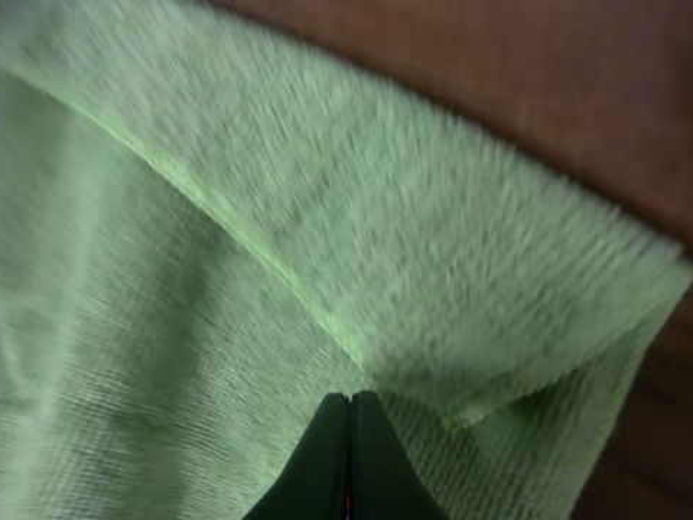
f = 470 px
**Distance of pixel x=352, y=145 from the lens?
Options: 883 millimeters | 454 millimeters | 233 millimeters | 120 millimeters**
120 millimeters

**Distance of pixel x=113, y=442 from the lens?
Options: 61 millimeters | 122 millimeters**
122 millimeters

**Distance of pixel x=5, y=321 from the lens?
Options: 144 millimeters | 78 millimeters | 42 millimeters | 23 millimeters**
144 millimeters

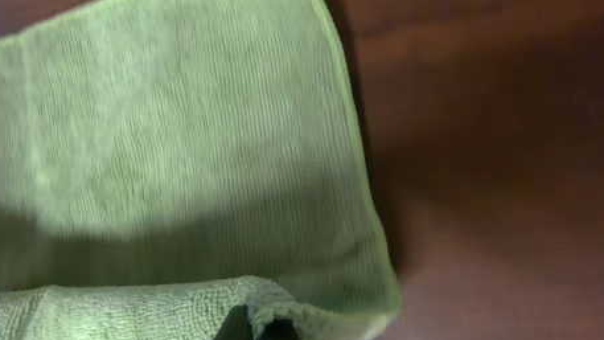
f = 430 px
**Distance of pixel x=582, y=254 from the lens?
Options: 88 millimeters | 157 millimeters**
157 millimeters

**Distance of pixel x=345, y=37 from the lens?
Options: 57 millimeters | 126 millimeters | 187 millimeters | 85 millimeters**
187 millimeters

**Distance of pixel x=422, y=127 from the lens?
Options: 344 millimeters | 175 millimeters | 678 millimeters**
175 millimeters

